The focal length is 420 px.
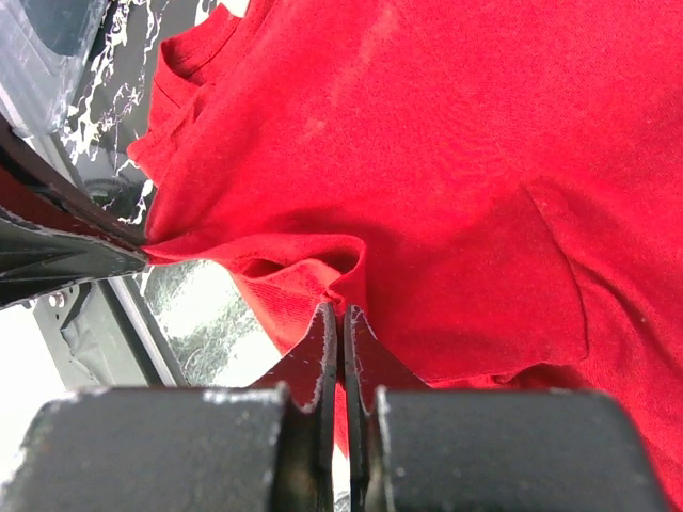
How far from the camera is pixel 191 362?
290mm

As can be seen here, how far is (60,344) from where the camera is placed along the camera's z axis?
0.386 m

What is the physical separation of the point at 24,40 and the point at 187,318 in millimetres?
311

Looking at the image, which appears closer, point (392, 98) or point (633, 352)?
point (633, 352)

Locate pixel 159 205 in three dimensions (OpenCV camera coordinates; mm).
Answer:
(-95, -28, 212)

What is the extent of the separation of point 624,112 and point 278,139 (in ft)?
0.469

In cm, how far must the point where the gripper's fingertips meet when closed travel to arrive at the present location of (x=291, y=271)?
5.5

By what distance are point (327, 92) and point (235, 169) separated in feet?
0.198

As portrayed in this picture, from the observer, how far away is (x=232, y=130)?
0.670 ft

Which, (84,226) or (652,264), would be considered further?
(84,226)

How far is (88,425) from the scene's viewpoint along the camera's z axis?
33 millimetres

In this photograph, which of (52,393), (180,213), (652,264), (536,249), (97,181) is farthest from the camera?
(52,393)

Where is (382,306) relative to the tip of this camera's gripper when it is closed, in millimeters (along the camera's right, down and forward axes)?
(18, 1, 37)

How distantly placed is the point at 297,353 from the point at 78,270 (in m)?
0.139

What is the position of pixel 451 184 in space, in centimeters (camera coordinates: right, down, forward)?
(4.4, -3.1, 17.2)

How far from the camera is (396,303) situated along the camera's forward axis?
18.4 cm

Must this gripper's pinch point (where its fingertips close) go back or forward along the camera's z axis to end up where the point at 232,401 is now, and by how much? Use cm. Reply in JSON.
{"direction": "back", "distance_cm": 11.5}

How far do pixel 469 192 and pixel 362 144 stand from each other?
5.2 cm

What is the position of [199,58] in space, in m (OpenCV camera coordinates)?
(-0.090, -0.124, 0.254)

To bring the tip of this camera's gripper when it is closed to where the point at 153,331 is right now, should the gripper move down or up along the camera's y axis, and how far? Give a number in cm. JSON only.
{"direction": "down", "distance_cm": 3.4}

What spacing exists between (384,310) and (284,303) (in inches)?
2.34

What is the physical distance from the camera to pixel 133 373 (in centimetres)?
32.8

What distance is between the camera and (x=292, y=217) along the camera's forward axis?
209 millimetres

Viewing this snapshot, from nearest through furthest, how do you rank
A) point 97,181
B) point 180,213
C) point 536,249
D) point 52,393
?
point 536,249
point 180,213
point 97,181
point 52,393

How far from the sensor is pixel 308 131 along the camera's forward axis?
0.647 ft

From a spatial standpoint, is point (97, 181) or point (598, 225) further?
point (97, 181)

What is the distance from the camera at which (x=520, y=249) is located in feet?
0.537
